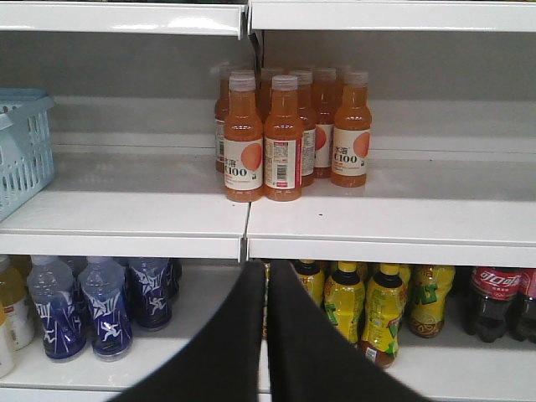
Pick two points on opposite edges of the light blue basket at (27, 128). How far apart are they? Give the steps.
Physical span ≈ 18.9 cm
Endpoints: (27, 89), (27, 200)
Span in the image = 200 - 89 = 111 px
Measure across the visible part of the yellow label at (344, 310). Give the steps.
Physical span ≈ 6.1 cm
Endpoints: (325, 308), (361, 313)
Span in the image = sqrt((361 - 325)^2 + (313 - 308)^2) = 36 px
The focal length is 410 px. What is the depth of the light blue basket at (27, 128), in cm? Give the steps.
Depth = focal length * physical span / span in the image = 410 * 18.9 / 111 = 69.8 cm
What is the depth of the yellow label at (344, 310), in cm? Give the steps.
Depth = focal length * physical span / span in the image = 410 * 6.1 / 36 = 69.5 cm
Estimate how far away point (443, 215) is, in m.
0.637
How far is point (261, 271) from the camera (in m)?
0.108
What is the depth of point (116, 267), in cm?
70.8
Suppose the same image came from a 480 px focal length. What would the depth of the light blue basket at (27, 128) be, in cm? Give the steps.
Depth = focal length * physical span / span in the image = 480 * 18.9 / 111 = 81.7 cm
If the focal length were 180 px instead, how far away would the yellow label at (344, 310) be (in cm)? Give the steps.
Depth = focal length * physical span / span in the image = 180 * 6.1 / 36 = 30.5 cm
